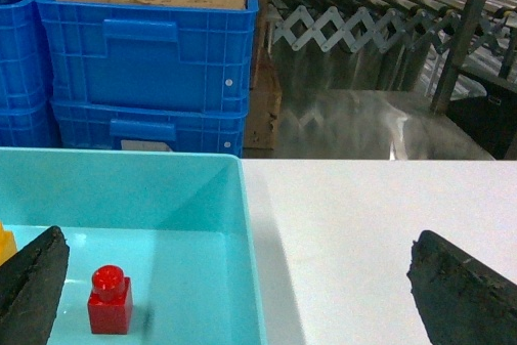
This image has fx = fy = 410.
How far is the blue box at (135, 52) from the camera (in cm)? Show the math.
Actual size ≈ 29.9 cm
Opposite edges: (52, 59), (250, 43)
Apparent size = √((250 - 52)² + (59 - 43)²) = 199 px
Distance = focal length · actual size / apparent size = 410 · 29.9 / 199 = 61.6 cm
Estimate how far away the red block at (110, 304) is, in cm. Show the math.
Actual size ≈ 5.9 cm
Opposite edges: (110, 265), (110, 333)
Apparent size = 333 - 265 = 68 px
Distance = focal length · actual size / apparent size = 410 · 5.9 / 68 = 35.6 cm
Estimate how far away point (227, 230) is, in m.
0.450
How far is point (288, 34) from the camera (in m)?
1.496
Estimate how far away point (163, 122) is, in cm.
64.9
